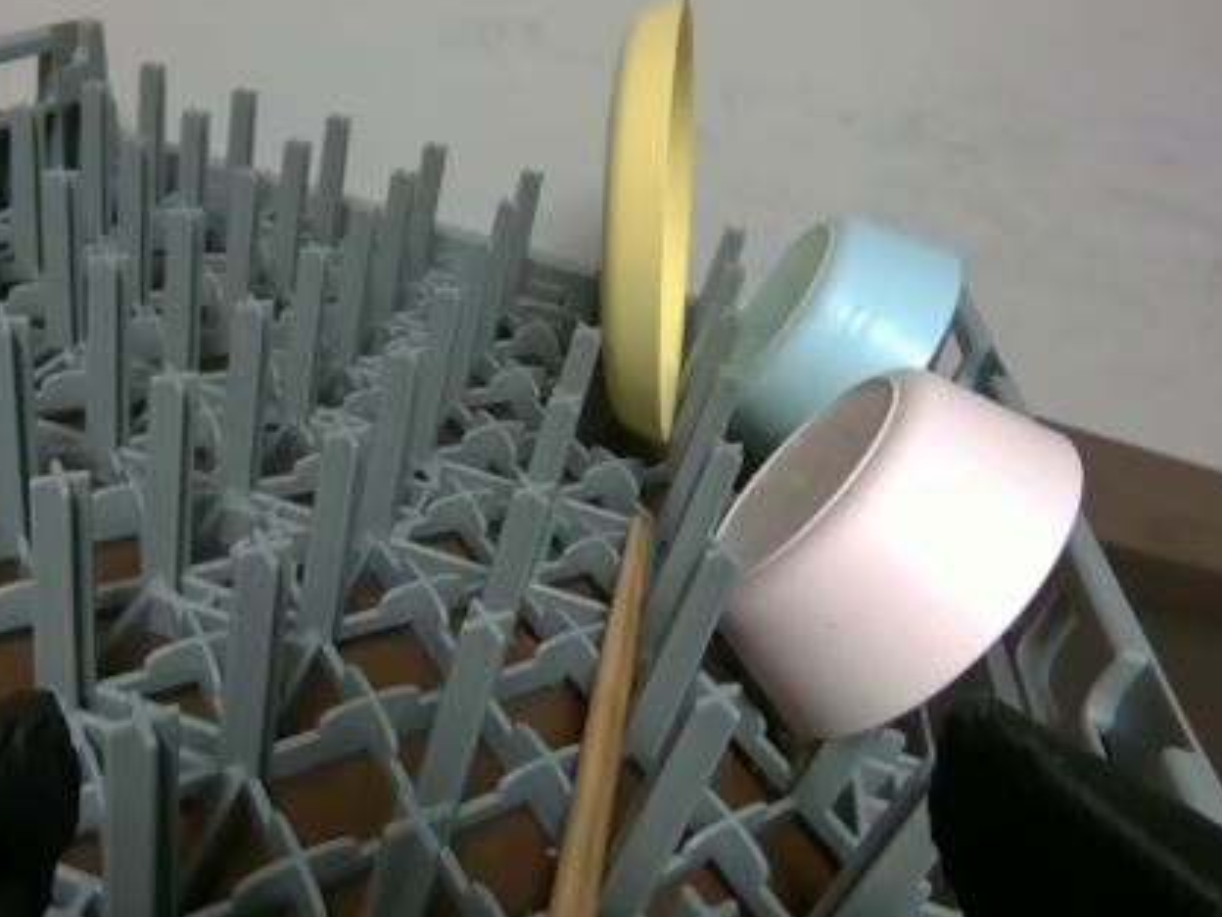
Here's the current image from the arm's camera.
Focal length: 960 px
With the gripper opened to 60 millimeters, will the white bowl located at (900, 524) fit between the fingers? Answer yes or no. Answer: no
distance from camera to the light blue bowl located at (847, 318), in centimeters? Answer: Somewhere near 36.3 centimeters.
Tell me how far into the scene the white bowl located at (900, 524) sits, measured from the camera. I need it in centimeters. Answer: Maybe 24.5 centimeters.
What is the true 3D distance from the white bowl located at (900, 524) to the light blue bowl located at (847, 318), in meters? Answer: My estimate is 0.138 meters.
